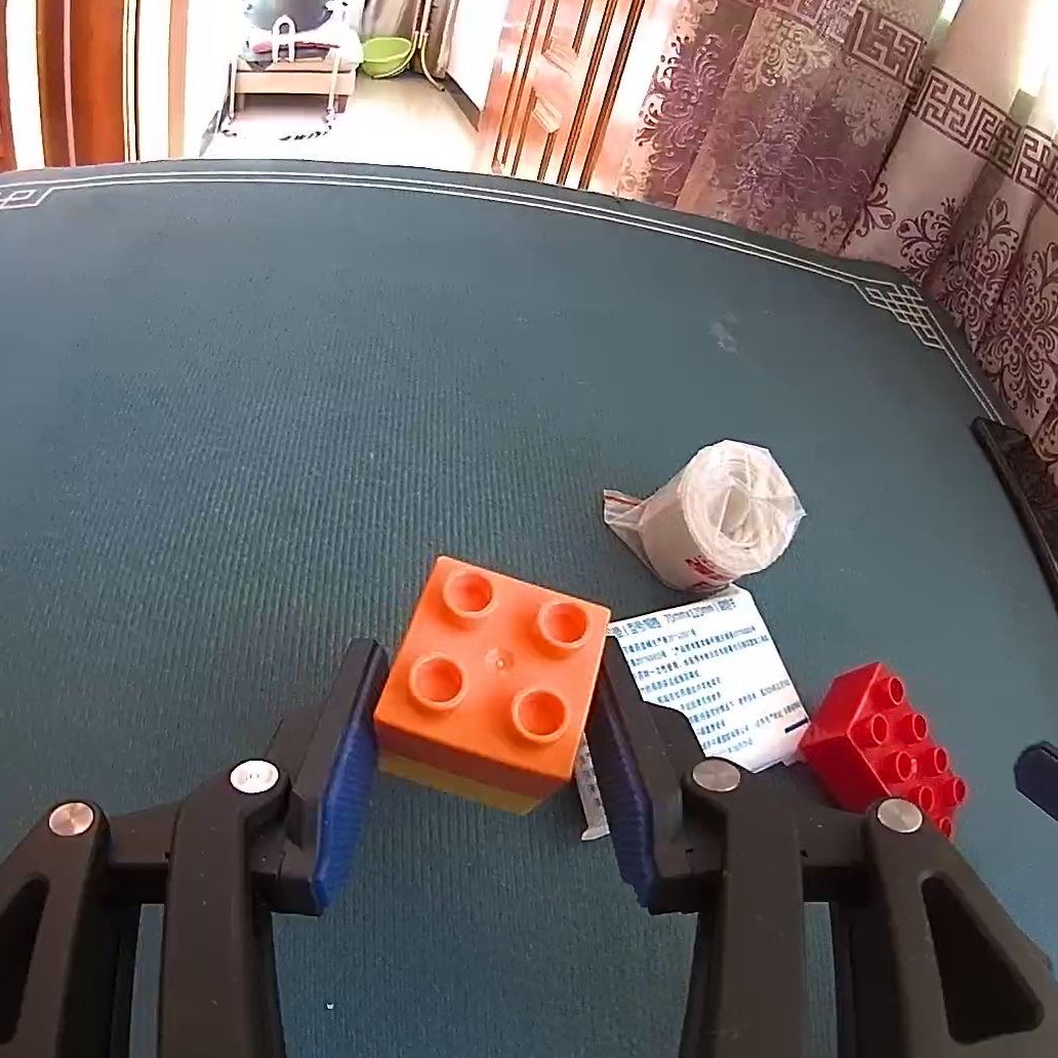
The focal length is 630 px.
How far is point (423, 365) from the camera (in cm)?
23.6
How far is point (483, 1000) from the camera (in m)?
0.111
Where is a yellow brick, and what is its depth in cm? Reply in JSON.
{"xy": [458, 785], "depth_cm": 10.2}
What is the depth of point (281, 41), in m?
2.117
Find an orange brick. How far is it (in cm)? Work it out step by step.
Position in the image: (494, 683)
Opposite edges: (395, 657), (587, 719)
Apparent span = √((587 − 395)² + (719 − 657)²) = 202 px
Physical span ≈ 3.1 cm
Distance from the camera = focal length × physical span / apparent span = 630 × 3.1 / 202 = 9.7 cm
